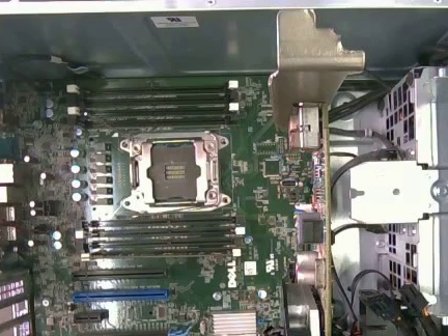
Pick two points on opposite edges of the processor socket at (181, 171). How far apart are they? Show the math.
True size ≈ 8.3 cm
Opposite edges: (131, 173), (219, 171)
Size in the image = √((219 − 131)² + (173 − 171)²) = 88 px
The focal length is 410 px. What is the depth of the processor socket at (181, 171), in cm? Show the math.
Distance from the camera = focal length × true size / size in the image = 410 × 8.3 / 88 = 38.7 cm
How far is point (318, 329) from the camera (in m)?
0.13
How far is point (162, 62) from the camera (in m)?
0.36
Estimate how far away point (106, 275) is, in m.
0.39
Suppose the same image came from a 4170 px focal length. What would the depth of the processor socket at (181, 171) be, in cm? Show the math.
Distance from the camera = focal length × true size / size in the image = 4170 × 8.3 / 88 = 393.3 cm
